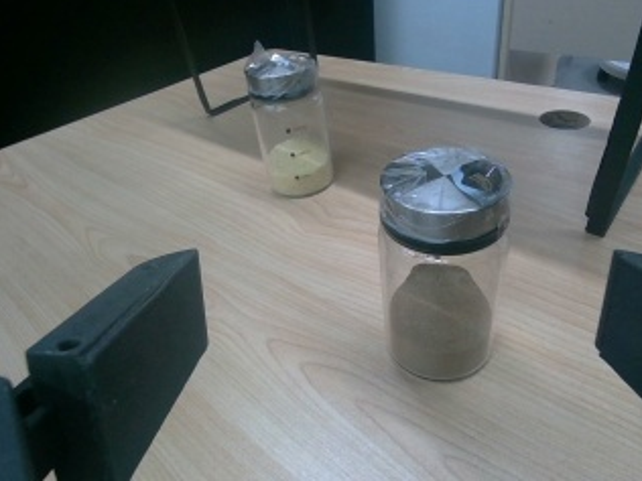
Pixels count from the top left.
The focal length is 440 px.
- Is `depth(the brown-powder jar at (445, 262)) - depth(the yellow-powder jar at (289, 120))` positive or negative?
- negative
- If something is placed just left of the yellow-powder jar at (289, 120) in the picture, is it on the side of the yellow-powder jar at (289, 120) that faces the brown-powder jar at (445, 262)?
- no
- Should the photographer's focus distance for the yellow-powder jar at (289, 120) be set farther or nearer compared with that for the brown-powder jar at (445, 262)?
- farther
- If the brown-powder jar at (445, 262) gets towed away from the middle of the image, which side goes last, right or left?
- left
